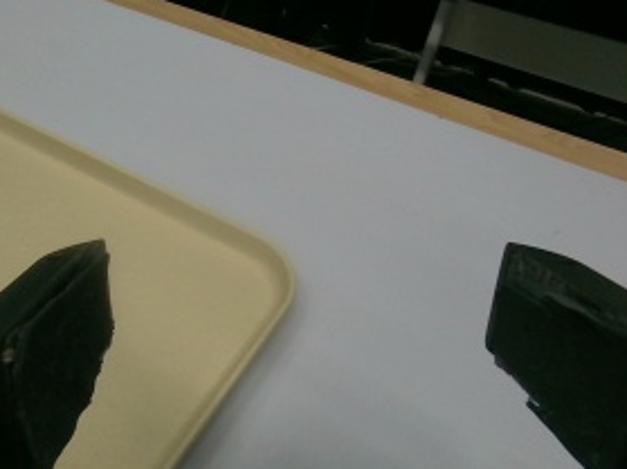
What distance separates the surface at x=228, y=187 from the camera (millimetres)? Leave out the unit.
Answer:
297
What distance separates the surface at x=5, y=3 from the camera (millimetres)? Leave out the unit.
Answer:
446
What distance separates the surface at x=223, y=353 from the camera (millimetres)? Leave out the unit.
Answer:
208
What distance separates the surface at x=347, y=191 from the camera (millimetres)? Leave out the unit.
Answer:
316
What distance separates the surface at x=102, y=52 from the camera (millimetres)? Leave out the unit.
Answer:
401
